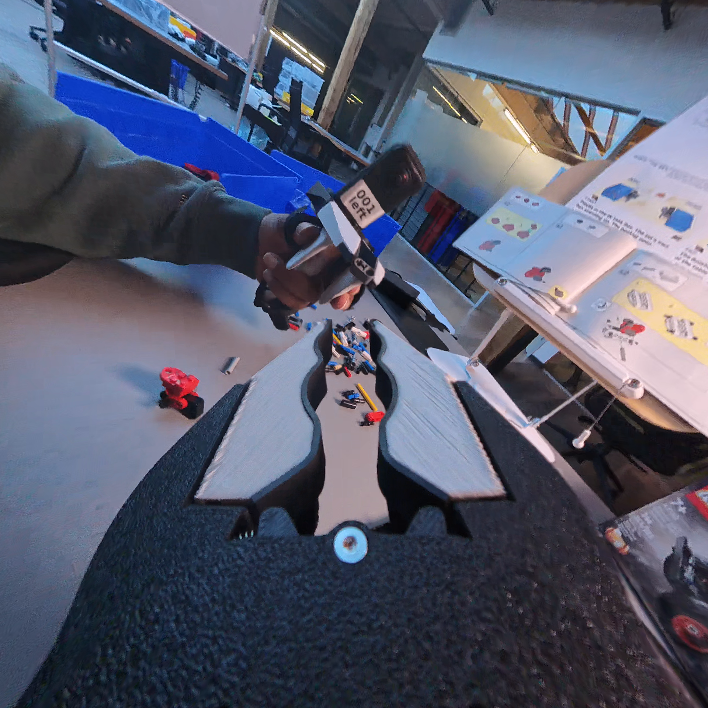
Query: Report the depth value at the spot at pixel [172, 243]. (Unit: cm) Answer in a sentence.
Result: The camera's distance to the spot at pixel [172, 243] comes out to 29.0cm.
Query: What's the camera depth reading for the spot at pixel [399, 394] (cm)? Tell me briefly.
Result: The scene depth at the spot at pixel [399, 394] is 9.1cm.
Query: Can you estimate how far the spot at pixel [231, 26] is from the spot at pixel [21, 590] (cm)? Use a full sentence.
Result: As the crow flies, the spot at pixel [21, 590] to the spot at pixel [231, 26] is 271.4cm.
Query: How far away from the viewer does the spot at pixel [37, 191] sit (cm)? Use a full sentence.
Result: The estimated depth of the spot at pixel [37, 191] from the camera is 23.3cm.
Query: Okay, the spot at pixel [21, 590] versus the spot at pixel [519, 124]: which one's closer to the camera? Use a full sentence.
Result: When the spot at pixel [21, 590] and the spot at pixel [519, 124] are compared by distance to the camera, the closer is the spot at pixel [21, 590].
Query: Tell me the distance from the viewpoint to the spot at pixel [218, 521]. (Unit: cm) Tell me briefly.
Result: The depth of the spot at pixel [218, 521] is 5.9cm.
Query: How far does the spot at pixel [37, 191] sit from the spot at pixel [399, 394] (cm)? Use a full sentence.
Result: The straight-line distance between the spot at pixel [399, 394] and the spot at pixel [37, 191] is 32.8cm.
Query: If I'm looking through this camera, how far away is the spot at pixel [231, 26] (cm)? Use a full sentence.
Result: In camera coordinates, the spot at pixel [231, 26] has a depth of 178.3cm.
